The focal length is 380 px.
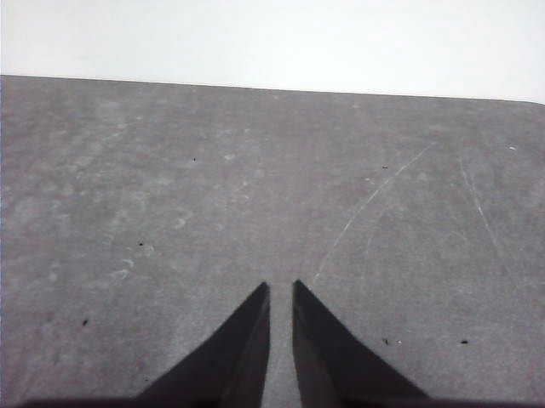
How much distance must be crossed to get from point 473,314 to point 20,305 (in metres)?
0.313

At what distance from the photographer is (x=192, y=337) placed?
246mm

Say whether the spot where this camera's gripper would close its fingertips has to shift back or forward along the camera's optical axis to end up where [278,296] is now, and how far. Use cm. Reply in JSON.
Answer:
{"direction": "forward", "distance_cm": 15.5}

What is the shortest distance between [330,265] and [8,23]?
0.676m

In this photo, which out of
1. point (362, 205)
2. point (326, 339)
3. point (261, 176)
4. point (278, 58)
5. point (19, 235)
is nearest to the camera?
point (326, 339)

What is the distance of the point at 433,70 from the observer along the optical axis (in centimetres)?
65.9

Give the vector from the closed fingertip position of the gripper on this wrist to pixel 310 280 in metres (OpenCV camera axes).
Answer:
(0.023, 0.030, 0.171)

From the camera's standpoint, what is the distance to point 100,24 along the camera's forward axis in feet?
2.054

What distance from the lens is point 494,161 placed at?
0.491m

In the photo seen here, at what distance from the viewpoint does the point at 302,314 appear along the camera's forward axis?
0.098 meters

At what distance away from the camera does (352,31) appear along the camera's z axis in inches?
24.65

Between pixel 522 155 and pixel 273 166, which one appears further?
pixel 522 155

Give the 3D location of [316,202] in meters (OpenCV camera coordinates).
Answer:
(0.037, 0.000, 0.386)

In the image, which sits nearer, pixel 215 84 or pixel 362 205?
pixel 362 205

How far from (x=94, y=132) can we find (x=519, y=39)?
0.668 metres

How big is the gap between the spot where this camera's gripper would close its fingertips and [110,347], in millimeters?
165

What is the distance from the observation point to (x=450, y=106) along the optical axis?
0.659 m

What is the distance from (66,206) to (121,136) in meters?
0.158

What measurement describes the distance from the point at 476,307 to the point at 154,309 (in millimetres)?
229

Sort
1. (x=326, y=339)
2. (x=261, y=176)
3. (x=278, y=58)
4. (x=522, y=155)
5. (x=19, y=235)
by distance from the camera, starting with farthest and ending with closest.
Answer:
1. (x=278, y=58)
2. (x=522, y=155)
3. (x=261, y=176)
4. (x=19, y=235)
5. (x=326, y=339)

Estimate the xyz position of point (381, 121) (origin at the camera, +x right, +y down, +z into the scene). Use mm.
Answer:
(156, -123, 585)

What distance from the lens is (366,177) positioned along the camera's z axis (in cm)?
43.6

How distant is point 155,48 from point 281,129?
282 mm

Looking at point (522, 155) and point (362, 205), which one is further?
point (522, 155)

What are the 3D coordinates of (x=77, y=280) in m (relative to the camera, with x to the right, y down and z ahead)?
(-0.147, 0.057, 0.280)

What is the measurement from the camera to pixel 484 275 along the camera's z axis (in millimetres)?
310

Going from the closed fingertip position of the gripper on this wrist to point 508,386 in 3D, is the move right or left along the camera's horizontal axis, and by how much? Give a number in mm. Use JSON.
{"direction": "right", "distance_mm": 136}
